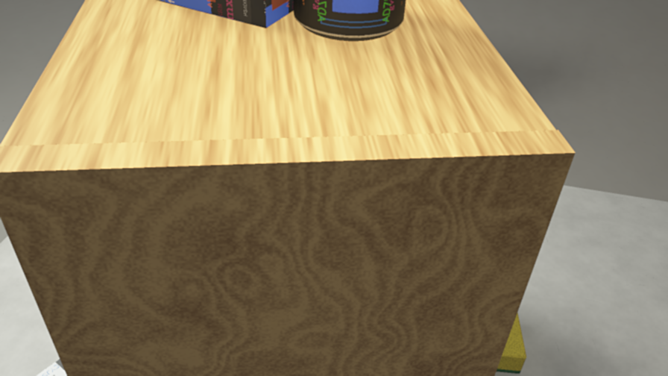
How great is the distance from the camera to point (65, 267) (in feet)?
0.844

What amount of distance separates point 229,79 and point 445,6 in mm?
165

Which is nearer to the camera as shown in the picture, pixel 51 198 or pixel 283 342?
pixel 51 198

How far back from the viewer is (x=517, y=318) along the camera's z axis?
82.3 cm

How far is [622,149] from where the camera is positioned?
2432mm

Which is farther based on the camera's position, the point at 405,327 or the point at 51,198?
the point at 405,327

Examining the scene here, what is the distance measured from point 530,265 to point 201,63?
0.643 feet

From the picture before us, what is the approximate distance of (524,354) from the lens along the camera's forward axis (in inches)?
30.50

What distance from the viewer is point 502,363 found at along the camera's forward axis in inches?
30.86

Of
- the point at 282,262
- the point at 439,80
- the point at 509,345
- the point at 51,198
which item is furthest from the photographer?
the point at 509,345

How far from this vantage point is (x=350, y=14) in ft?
1.033

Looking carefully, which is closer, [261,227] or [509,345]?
[261,227]

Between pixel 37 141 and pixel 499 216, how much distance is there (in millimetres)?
203

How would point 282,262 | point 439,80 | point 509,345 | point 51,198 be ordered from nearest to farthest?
point 51,198 → point 282,262 → point 439,80 → point 509,345

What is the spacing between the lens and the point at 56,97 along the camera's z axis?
26.9cm

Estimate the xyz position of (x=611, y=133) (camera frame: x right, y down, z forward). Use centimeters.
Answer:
(120.6, -23.8, 253.0)

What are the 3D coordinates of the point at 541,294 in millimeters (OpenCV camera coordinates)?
(324, 166, 911)

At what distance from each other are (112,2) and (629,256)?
0.922 m

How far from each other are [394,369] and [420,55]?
0.583ft

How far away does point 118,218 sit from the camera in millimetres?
243

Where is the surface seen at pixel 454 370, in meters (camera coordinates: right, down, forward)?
(0.071, 0.107, 0.342)

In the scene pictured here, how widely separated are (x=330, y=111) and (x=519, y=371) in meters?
0.647

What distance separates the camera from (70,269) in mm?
258
